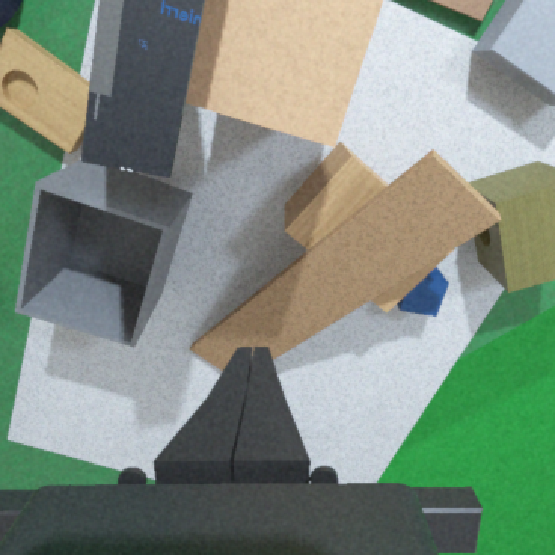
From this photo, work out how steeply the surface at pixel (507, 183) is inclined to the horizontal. 90 degrees
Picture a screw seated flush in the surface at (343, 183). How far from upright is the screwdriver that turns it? 1 degree
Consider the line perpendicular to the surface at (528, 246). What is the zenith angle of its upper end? 0 degrees
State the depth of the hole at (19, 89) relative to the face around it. 0.7 cm
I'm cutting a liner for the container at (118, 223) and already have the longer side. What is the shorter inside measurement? 7.0 cm
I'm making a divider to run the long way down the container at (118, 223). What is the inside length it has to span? 8.2 cm
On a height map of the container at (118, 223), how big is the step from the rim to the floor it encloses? 7.3 cm
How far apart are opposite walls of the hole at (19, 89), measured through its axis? 2.3 cm
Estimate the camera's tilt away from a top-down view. 26 degrees
